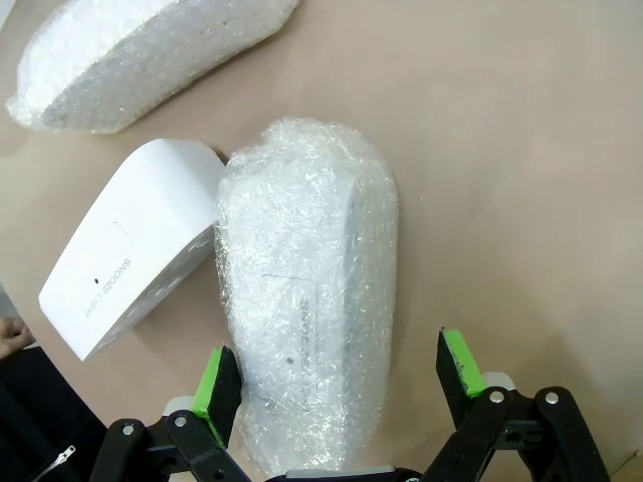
Question: Quick one: depth of the bare white clock at (131, 261)?
Answer: 144 millimeters.

Question: How far back from the lens is the wrapped clock at (306, 301)?
Answer: 117 millimeters.

Question: I'm trying to figure out if the surface at (36, 77) or the surface at (556, 400) is closer to the camera. Which?
Answer: The surface at (556, 400).

Question: For this image, determine the depth of the surface at (489, 114).
Answer: 172 millimeters.

Question: Hey, which is nearer the camera, the surface at (419, 234) or the surface at (153, 434)?
Answer: The surface at (153, 434).

Question: What's the camera depth reading for the surface at (156, 373)?
Answer: 243 millimeters.

